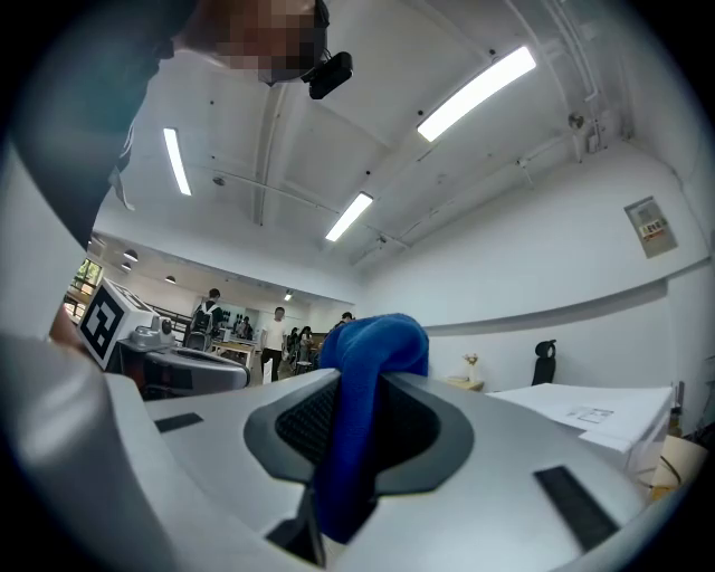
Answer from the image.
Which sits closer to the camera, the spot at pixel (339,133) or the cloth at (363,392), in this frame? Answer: The cloth at (363,392) is the nearer one.
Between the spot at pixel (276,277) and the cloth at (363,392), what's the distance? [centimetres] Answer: The distance is about 390.7 centimetres.
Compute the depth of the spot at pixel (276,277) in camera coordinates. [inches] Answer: Its depth is about 138.3 inches.
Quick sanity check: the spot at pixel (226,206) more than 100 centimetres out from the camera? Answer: yes
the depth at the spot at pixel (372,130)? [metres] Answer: About 1.598 metres from the camera.
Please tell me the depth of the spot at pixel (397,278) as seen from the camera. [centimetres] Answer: It's roughly 339.6 centimetres from the lens.
